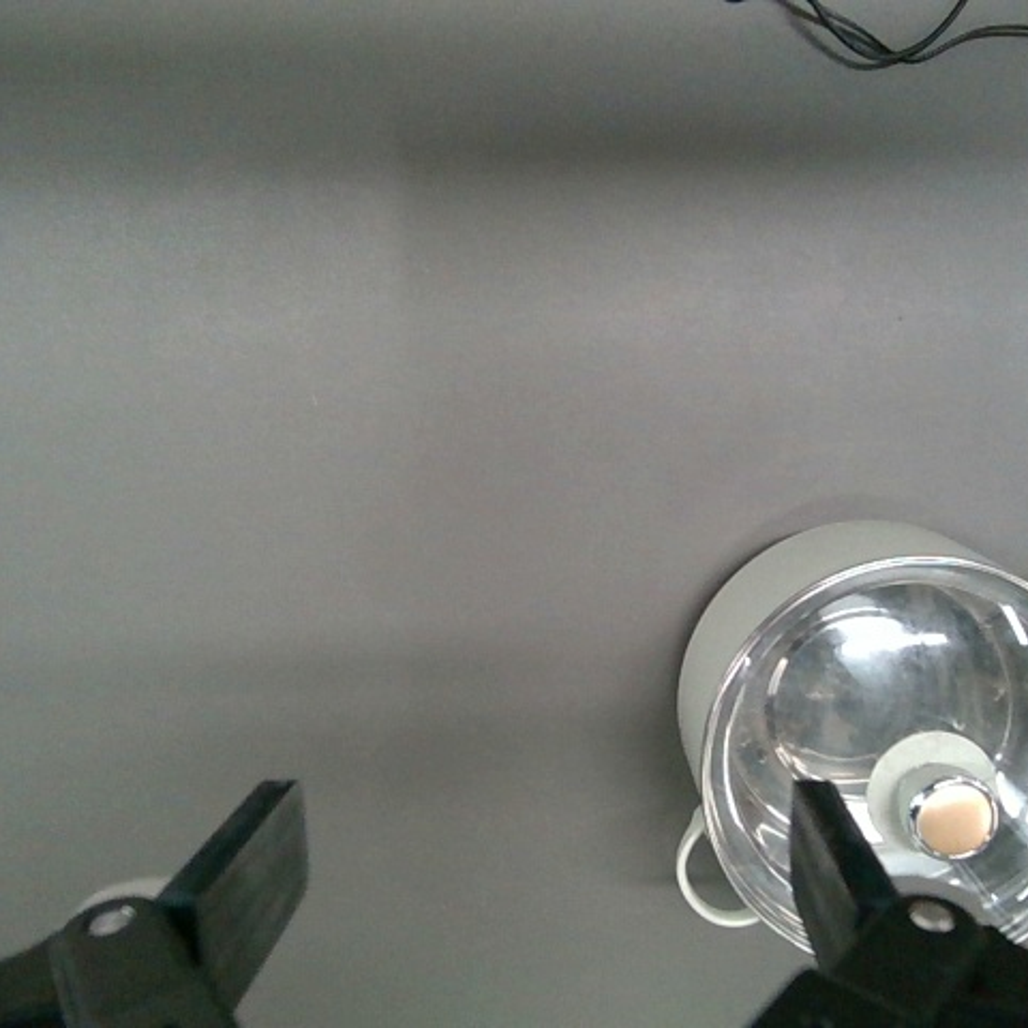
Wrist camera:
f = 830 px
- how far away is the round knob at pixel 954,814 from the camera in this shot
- Approximately 0.41 metres
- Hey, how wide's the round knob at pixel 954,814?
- Approximately 0.04 metres
